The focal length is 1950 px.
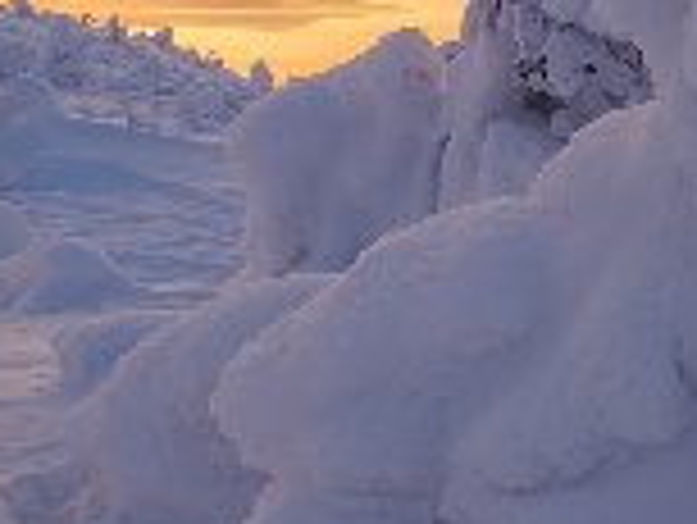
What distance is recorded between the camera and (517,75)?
25.2ft

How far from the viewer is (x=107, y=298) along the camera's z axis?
38.0ft

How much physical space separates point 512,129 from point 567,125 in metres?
0.21

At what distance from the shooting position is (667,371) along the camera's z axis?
417cm

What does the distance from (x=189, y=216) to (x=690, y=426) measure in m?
15.5

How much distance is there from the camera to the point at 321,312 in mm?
4688

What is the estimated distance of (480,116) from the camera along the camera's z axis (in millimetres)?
7839

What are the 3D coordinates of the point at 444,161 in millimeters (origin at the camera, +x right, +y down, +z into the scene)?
(398, -420, 8172)

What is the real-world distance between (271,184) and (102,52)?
30498 millimetres

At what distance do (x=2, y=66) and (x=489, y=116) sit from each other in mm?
26747

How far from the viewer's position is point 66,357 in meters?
7.06

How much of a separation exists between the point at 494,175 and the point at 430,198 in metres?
1.05

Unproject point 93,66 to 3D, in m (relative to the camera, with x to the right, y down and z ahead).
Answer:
(-4.62, -3.55, 35.08)

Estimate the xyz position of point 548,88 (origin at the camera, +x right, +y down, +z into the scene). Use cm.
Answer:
(77, -67, 755)

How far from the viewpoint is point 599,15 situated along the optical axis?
4.47 metres

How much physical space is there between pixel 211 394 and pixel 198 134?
21.0 metres

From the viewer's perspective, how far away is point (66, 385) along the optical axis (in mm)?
7052

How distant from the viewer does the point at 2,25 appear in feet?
136
